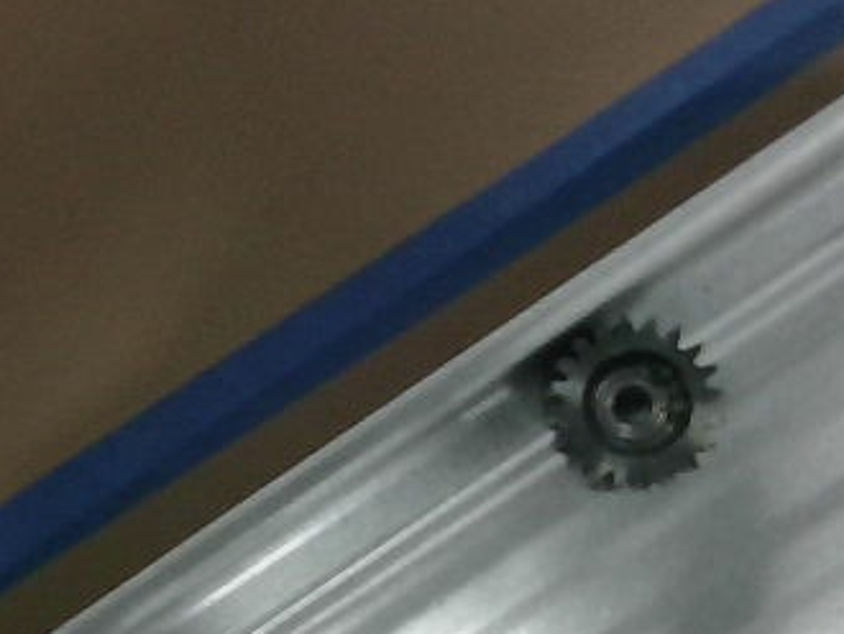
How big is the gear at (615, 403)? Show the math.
True span ≈ 1.9 cm
Edge pixels: (548, 403), (709, 403)
Span in pixels = 709 − 548 = 161 px
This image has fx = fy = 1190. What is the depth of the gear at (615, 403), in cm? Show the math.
Distance from the camera = focal length × true span / span in pixels = 1190 × 1.9 / 161 = 14.0 cm
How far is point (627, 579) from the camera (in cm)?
15.9
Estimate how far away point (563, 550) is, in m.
0.158
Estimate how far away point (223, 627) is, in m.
0.158
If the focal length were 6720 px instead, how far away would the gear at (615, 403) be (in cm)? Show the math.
Distance from the camera = focal length × true span / span in pixels = 6720 × 1.9 / 161 = 79.3 cm
